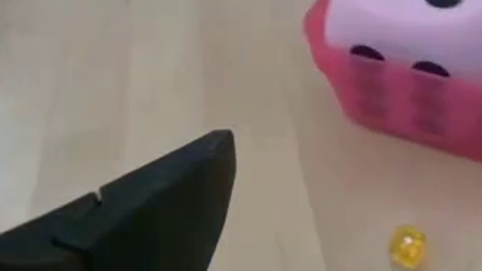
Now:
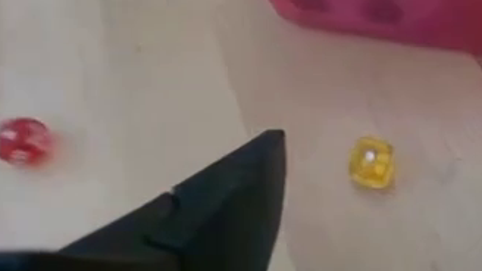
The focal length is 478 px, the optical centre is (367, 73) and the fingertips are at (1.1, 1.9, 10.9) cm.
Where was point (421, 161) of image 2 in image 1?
[448, 251]
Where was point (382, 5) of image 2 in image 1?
[430, 121]
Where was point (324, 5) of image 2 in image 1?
[385, 114]
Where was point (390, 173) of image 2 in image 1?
[421, 256]
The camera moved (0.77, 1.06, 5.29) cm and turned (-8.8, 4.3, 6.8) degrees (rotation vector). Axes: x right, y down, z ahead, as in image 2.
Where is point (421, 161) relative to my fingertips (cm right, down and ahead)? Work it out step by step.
Match in image 1: (448, 251)
Lens distortion: small
Without the rotation = (448, 251) rotated by (8.8, -4.3, -6.8) degrees = (424, 162)
Parallax in x = 424 - 421 = 3 px, too small to triangulate
Estimated depth ≈ 17.4 cm
Right of the camera = (x - centre x) · depth / focal length = (421 - 367) · 17.4 / 478 = 2.0 cm
Down from the camera = (y - centre y) · depth / focal length = (161 - 73) · 17.4 / 478 = 3.2 cm
Offset = (right, down, depth) - fingertips = (2.0, 3.2, 17.4) - (1.1, 1.9, 10.9) = (0.9, 1.3, 6.5) cm
Between the fingers? no
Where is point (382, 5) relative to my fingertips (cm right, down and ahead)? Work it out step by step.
Match in image 1: (430, 121)
Lens distortion: small
Without the rotation = (430, 121) rotated by (8.8, -4.3, -6.8) degrees = (395, 42)
Parallax in y = 42 - 5 = 37 px
Pixels from centre = 42 - 73 = -31 px
Depth = (focal length · move down - pixels from centre · move ahead) / parallax = (478 · 1.06 - (-31) · 5.29) / 37 = (506.68 - (-163.99)) / 37 = 670.67 / 37 = 18.1 cm
Right of the camera = (x - centre x) · depth / focal length = (382 - 367) · 18.1 / 478 = 0.6 cm
Down from the camera = (y - centre y) · depth / focal length = (5 - 73) · 18.1 / 478 = -2.6 cm
Offset = (right, down, depth) - fingertips = (0.6, -2.6, 18.1) - (1.1, 1.9, 10.9) = (-0.5, -4.5, 7.2) cm
Between the fingers? no
